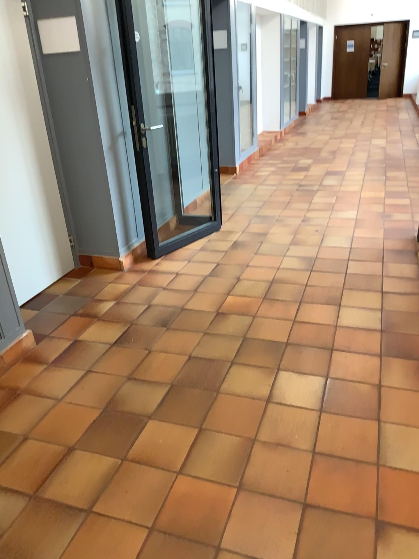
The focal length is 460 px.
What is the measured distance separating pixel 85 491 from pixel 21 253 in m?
1.90

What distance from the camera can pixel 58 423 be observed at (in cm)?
216

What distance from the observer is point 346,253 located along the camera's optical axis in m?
3.80

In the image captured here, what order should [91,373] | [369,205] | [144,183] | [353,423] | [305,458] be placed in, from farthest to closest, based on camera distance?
1. [369,205]
2. [144,183]
3. [91,373]
4. [353,423]
5. [305,458]

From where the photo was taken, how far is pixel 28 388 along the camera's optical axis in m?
2.41

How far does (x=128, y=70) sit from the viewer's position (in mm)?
3537

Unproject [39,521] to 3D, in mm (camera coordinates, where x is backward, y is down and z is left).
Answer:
(-1688, 904, 616)

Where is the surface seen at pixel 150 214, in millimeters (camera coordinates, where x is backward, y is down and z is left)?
(-3822, -489, 478)

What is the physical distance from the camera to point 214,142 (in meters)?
4.35

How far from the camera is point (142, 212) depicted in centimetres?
372

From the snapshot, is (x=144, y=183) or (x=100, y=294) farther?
(x=144, y=183)

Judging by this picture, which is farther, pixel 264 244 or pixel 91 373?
pixel 264 244

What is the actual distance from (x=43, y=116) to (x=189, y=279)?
62.5 inches

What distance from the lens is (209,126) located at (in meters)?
4.28

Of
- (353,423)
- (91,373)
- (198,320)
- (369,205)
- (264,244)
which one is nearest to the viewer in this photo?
(353,423)

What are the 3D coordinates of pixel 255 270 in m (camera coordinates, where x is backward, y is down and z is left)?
(-3.62, -0.02, -0.37)

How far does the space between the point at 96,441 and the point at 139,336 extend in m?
0.88

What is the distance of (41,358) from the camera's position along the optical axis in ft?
8.73

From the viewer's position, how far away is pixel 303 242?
409 centimetres

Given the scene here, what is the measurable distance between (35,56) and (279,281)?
2.33m

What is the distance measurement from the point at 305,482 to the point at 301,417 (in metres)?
0.37

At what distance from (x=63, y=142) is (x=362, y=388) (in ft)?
8.62
